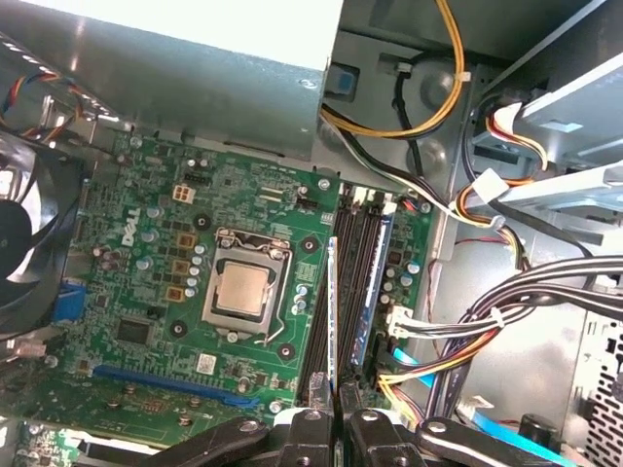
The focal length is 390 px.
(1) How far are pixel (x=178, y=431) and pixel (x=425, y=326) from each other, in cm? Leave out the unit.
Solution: 15.2
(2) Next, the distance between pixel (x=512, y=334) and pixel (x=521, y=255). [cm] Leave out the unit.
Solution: 8.8
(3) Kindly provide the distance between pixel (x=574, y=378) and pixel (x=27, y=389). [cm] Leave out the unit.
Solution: 37.4
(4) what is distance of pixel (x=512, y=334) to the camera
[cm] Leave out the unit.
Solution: 29.4
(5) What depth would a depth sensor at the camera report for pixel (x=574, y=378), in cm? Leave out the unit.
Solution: 29.6
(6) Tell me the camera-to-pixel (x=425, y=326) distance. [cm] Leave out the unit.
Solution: 23.1
